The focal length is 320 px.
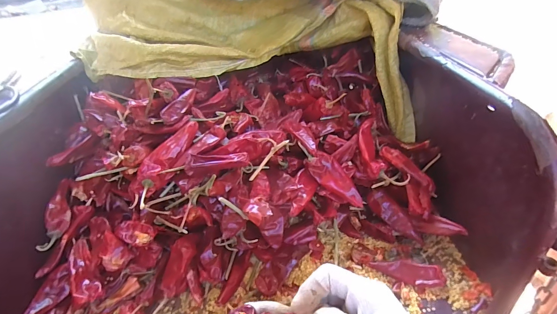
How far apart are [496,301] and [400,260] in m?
0.10

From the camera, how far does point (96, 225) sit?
44.4 cm

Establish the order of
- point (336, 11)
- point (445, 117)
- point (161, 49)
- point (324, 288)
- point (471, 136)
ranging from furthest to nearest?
point (336, 11), point (161, 49), point (445, 117), point (471, 136), point (324, 288)

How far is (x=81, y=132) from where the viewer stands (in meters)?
0.49

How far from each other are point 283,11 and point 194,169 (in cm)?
36.0

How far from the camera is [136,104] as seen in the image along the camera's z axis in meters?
0.45

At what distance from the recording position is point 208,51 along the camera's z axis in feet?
1.61

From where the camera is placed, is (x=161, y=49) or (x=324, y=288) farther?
(x=161, y=49)

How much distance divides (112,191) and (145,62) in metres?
0.20

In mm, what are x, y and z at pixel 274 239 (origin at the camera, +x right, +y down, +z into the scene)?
(-5, 108, 423)

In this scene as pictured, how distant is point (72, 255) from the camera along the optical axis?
40.9 centimetres

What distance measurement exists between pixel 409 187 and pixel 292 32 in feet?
1.02

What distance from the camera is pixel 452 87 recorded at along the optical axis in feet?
1.27

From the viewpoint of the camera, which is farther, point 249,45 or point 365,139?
point 249,45

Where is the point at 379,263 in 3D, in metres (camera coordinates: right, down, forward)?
(0.129, 0.137, 0.411)

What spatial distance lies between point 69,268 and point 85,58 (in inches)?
12.99

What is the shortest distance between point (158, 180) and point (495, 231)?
15.69 inches

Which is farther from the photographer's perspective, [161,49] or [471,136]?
[161,49]

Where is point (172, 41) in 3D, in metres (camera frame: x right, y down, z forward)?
(-0.171, -0.186, 0.516)

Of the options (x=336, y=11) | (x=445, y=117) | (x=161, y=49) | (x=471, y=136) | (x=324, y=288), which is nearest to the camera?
(x=324, y=288)

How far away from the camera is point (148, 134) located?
1.500 ft

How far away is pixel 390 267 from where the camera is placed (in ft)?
1.32

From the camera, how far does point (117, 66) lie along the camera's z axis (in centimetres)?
48.7
